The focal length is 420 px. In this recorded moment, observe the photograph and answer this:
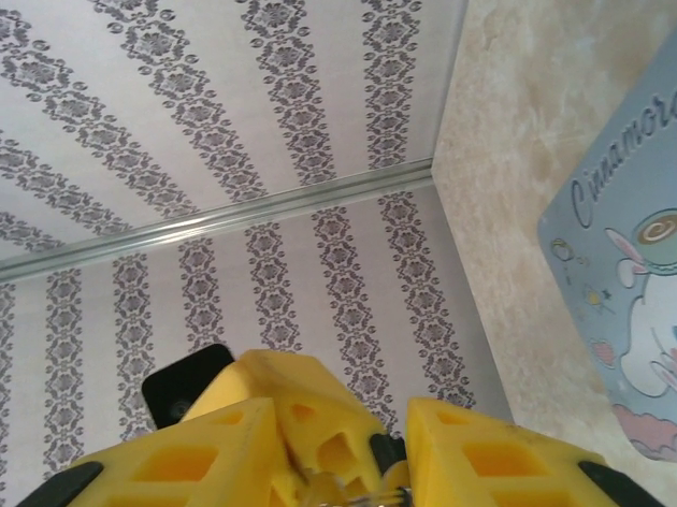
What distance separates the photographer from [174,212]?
2.613ft

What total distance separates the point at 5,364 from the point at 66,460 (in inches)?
8.75

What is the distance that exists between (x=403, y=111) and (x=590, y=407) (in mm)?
479

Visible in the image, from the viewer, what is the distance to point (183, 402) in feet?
0.59

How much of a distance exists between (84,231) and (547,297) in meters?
0.78

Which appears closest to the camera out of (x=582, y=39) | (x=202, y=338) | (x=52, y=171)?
(x=582, y=39)

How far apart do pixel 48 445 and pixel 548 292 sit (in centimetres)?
83.5

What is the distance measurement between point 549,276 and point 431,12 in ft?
1.10

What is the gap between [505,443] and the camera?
7.0cm

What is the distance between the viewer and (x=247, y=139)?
2.126 ft

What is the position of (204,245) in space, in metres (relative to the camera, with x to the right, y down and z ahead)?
(-0.262, -0.016, 0.829)

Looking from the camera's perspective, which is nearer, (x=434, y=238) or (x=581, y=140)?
(x=581, y=140)

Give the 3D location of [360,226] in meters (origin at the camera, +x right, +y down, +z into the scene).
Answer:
(0.042, -0.053, 0.816)

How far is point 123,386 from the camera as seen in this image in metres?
0.75

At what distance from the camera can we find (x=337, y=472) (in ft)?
0.34

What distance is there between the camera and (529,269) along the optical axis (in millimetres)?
450

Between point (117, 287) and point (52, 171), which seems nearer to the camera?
point (52, 171)

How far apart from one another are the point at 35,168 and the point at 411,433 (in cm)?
70.2

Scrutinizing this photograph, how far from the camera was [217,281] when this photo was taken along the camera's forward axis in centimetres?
80.2

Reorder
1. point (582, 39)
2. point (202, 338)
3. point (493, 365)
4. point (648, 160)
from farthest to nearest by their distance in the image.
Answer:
point (202, 338), point (493, 365), point (582, 39), point (648, 160)

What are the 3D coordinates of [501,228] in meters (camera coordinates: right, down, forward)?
(0.194, -0.030, 0.502)

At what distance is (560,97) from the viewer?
32.2cm

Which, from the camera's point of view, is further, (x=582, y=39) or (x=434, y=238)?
(x=434, y=238)
